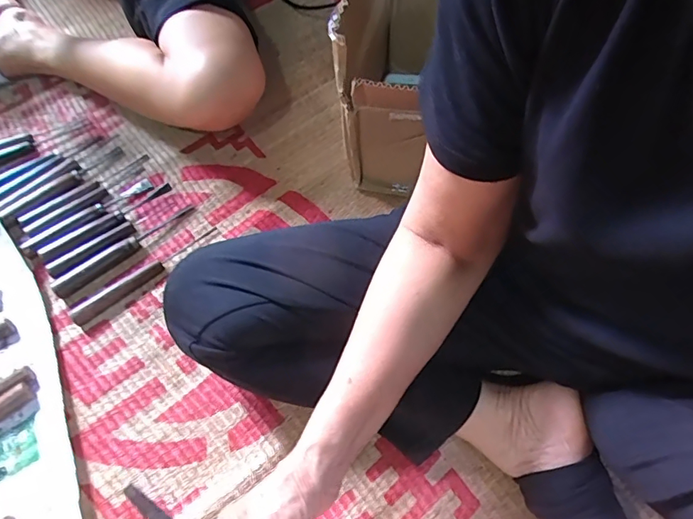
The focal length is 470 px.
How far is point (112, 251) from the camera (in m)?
0.573
